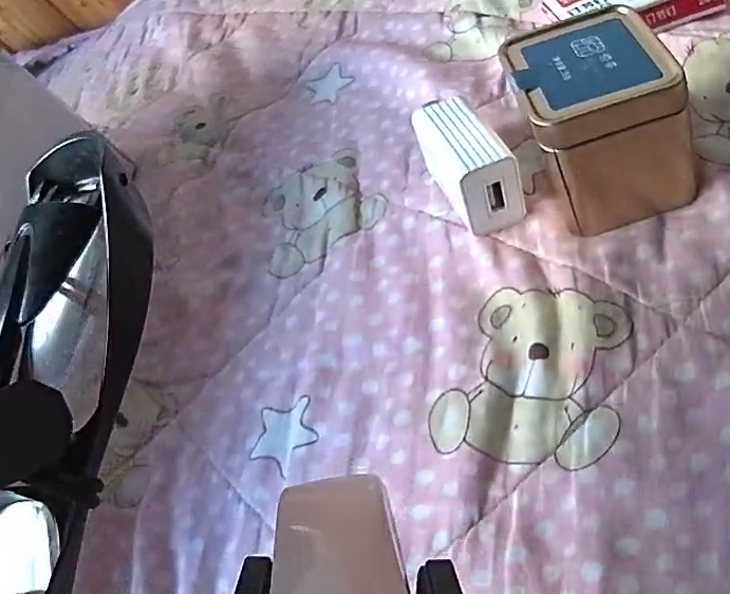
* **camera range to the point at (590, 184) (inches):** 7
* **front-most of the point at (25, 258), the point at (561, 235):** point at (25, 258)
* **point-to-point distance the point at (590, 184)–the point at (285, 149) (inches):** 6
* **the point at (298, 364) z-depth (inches):** 9
* **Euclidean distance the point at (561, 235) to the point at (70, 327) (inches):** 6
* **the point at (70, 327) observed depth (inches):** 5
* **distance from camera to the point at (74, 297) (inches):** 5
* **camera-to-point at (285, 149) distance (inches):** 12
